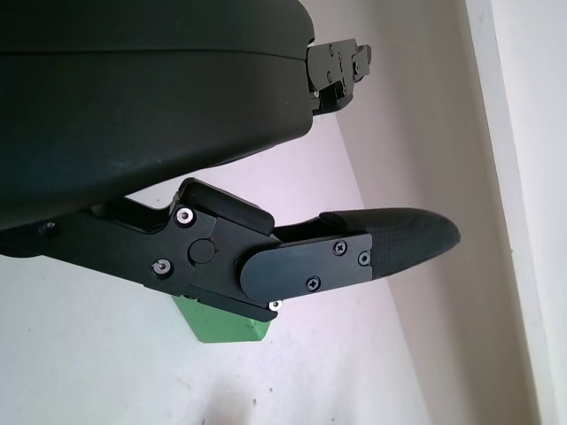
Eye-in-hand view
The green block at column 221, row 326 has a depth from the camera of 19.7 centimetres.
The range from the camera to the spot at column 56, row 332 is 14.8 centimetres.
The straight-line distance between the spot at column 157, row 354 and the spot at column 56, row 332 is 5.6 centimetres.
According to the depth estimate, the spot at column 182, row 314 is 20.6 centimetres from the camera.
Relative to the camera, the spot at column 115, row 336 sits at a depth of 17.0 centimetres.
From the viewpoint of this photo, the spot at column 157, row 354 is 18.7 centimetres away.
